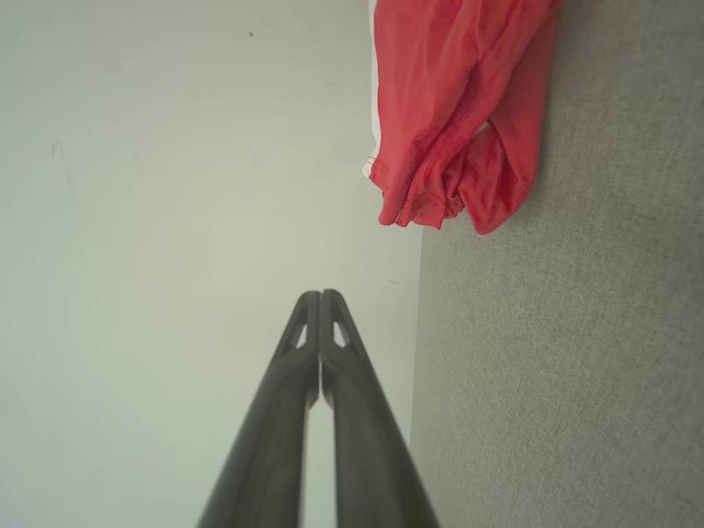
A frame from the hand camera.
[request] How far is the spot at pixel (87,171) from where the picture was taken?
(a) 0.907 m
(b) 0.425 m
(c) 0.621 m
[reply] b
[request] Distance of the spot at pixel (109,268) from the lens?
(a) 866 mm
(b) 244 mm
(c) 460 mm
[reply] c
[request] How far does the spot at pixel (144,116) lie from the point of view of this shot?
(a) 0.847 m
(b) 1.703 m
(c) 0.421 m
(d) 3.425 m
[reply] c
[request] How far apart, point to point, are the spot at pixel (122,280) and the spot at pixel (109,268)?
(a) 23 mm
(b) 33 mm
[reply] a
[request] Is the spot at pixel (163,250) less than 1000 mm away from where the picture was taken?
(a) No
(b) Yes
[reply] b
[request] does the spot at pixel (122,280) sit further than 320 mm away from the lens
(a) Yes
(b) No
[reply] a
